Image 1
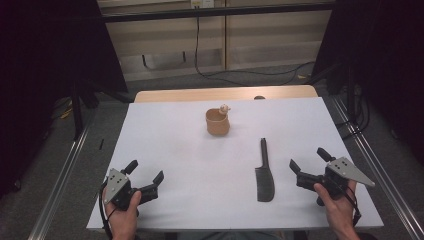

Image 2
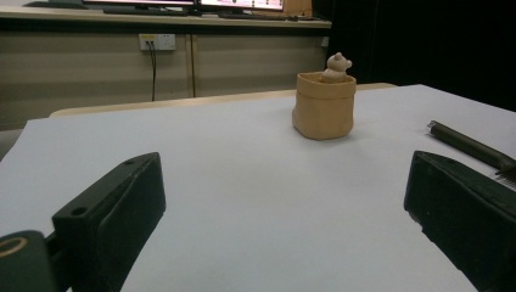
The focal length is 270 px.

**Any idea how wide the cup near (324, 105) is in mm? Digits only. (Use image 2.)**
77

